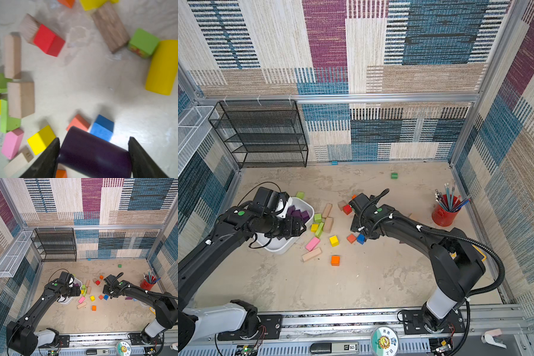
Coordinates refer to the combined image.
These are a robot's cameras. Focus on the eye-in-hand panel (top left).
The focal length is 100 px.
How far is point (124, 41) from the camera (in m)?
0.136
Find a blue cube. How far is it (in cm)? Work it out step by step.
Location: (102, 129)
Endpoints: (93, 123), (113, 132)
Size in pixels = √((113 - 93)² + (132 - 123)²) = 22 px
Actual size ≈ 2.9 cm
Depth = focal length × actual size / size in pixels = 100 × 2.9 / 22 = 13.2 cm
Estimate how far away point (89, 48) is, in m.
0.165
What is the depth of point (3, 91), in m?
0.206
